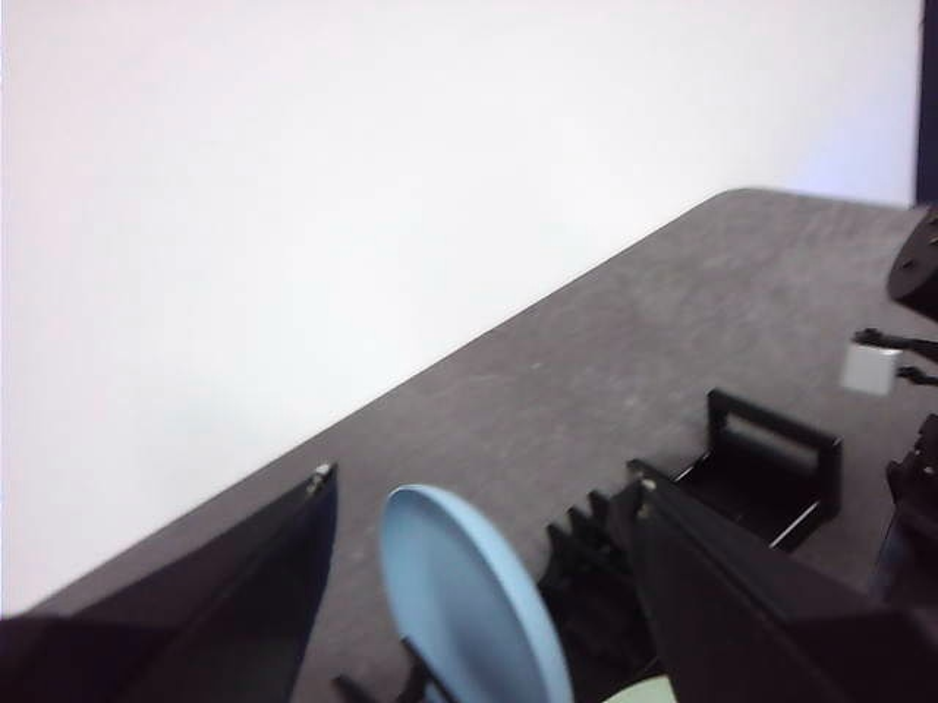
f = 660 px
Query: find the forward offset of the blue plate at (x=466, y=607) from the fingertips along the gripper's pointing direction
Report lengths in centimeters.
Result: 25 centimeters forward.
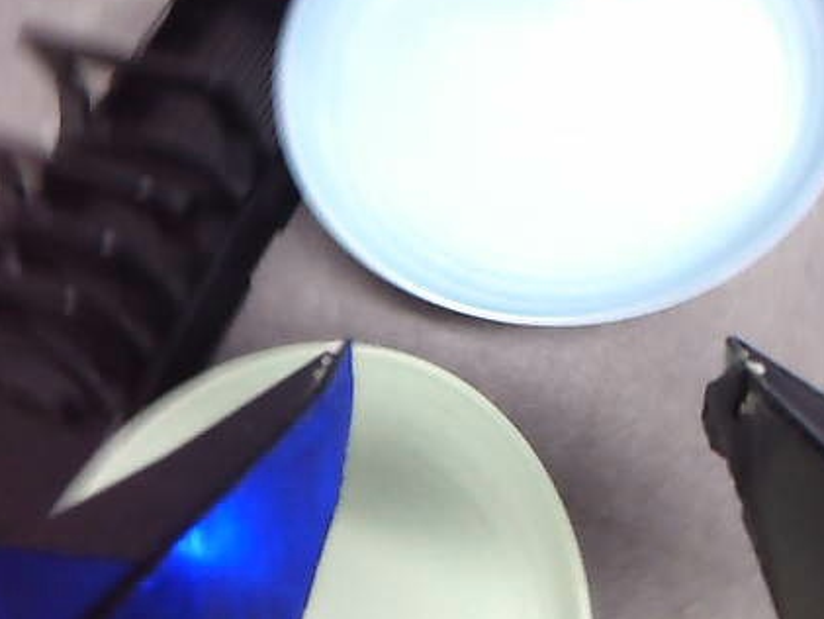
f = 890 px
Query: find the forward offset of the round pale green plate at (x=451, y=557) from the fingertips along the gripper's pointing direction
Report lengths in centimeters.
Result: 13 centimeters forward.
